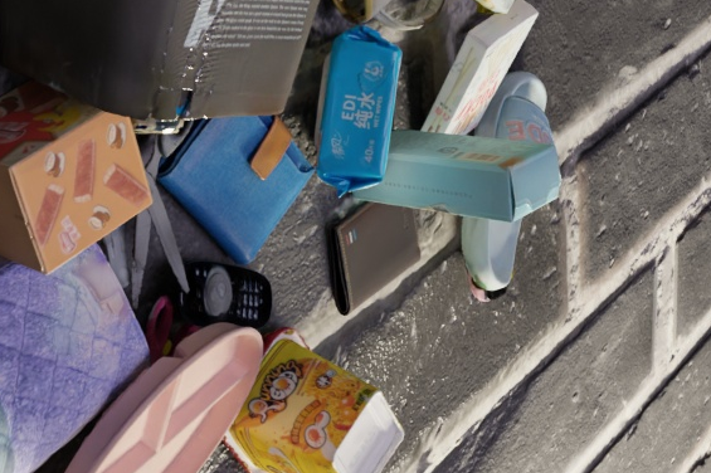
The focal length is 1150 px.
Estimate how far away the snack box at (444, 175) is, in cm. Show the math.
Edge pixels: (354, 197), (559, 162)
Real size across the view: about 18.2 cm
Apparent size = sqrt((559 - 354)^2 + (197 - 162)^2) = 208 px
Distance from the camera = focal length * real size / apparent size = 1150 * 18.2 / 208 = 100.6 cm
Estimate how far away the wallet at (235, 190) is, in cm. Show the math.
Edge pixels: (190, 129), (281, 220)
Real size across the view: about 10.2 cm
Apparent size = sqrt((281 - 190)^2 + (220 - 129)^2) = 129 px
Distance from the camera = focal length * real size / apparent size = 1150 * 10.2 / 129 = 90.9 cm
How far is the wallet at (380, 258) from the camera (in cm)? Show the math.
Edge pixels: (359, 206), (359, 307)
Real size across the view: about 9.6 cm
Apparent size = 307 - 206 = 101 px
Distance from the camera = focal length * real size / apparent size = 1150 * 9.6 / 101 = 109.3 cm
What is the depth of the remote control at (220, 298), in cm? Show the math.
Edge pixels: (179, 294), (272, 294)
Real size across the view: about 7.5 cm
Apparent size = 272 - 179 = 93 px
Distance from the camera = focal length * real size / apparent size = 1150 * 7.5 / 93 = 92.7 cm
